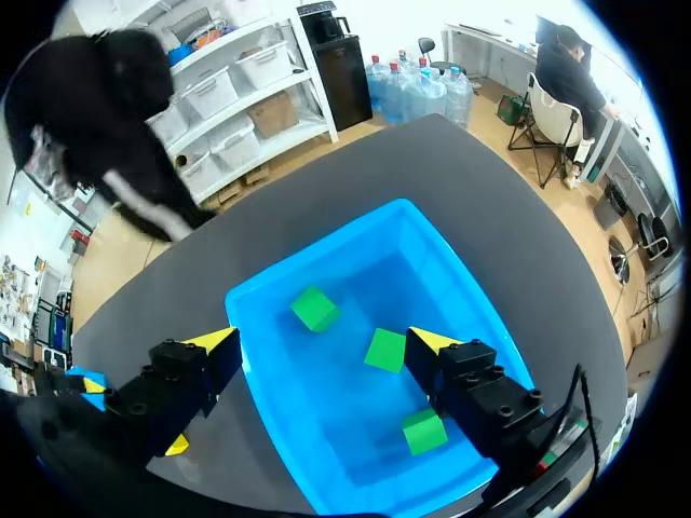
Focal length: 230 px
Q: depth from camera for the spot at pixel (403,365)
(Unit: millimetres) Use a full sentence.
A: The range from the camera to the spot at pixel (403,365) is 173 millimetres.
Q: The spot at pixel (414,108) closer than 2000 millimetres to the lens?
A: Yep
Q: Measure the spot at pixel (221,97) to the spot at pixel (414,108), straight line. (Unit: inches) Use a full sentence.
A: The estimated distance from the spot at pixel (414,108) to the spot at pixel (221,97) is 42.9 inches.
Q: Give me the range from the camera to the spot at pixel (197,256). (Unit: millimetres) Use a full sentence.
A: Relative to the camera, the spot at pixel (197,256) sits at a depth of 300 millimetres.
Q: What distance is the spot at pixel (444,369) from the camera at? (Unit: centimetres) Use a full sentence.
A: The spot at pixel (444,369) appears at a camera distance of 7.1 centimetres.
